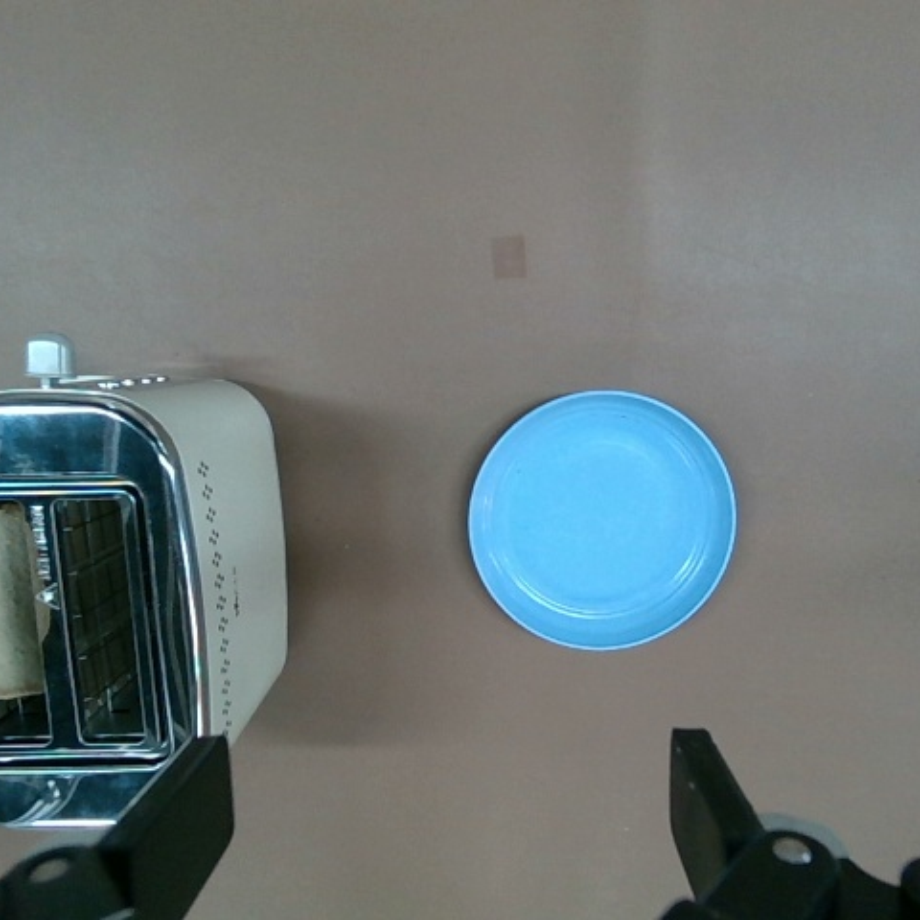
1. With the gripper opened to 500mm, will the blue plate fit between the fingers? Return a boolean.
True
2. I'm wondering how far the blue plate at (600, 522) is from the toaster at (140, 478). [millimeters]
323mm.
3. Which is the more faraway one, the toaster or the blue plate?
The blue plate.
